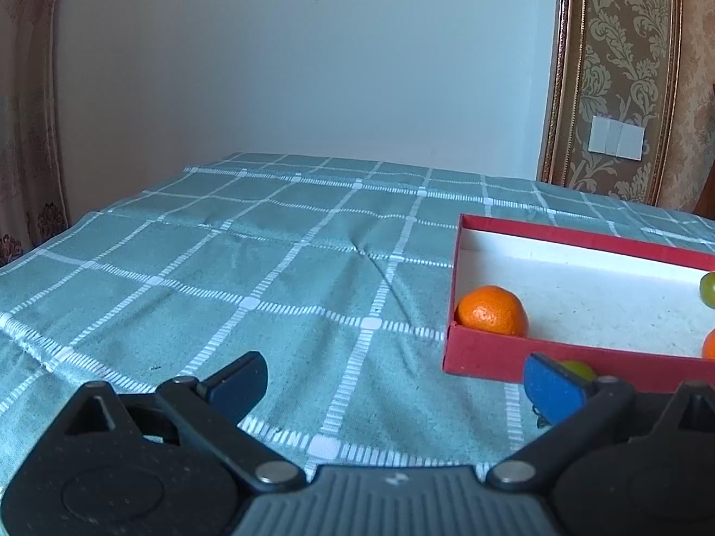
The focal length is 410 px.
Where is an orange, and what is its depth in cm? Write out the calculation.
Pixel: (491, 309)
Edges: (459, 302), (525, 315)
Apparent size = √((525 − 459)² + (315 − 302)²) = 67 px
Physical size ≈ 3.8 cm
Depth = focal length × physical size ÷ apparent size = 410 × 3.8 ÷ 67 = 23.3 cm
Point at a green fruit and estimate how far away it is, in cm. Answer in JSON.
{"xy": [714, 287], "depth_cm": 29.6}
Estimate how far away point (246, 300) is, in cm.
27.5
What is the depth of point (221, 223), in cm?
39.1
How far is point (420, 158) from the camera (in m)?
0.895
